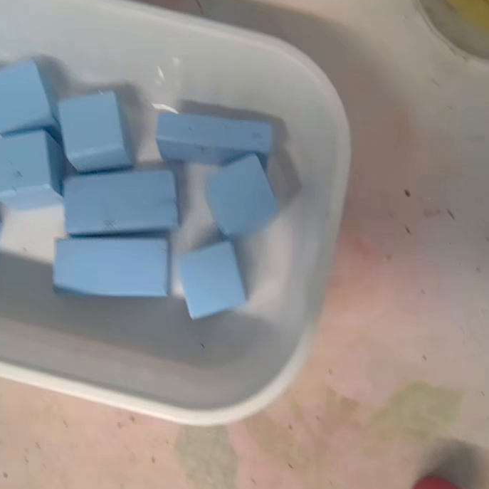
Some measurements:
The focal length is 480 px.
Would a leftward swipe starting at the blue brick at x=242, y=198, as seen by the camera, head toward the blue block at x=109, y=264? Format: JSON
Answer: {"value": "yes"}
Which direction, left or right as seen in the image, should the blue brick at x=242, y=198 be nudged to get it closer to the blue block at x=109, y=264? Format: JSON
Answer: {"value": "left"}
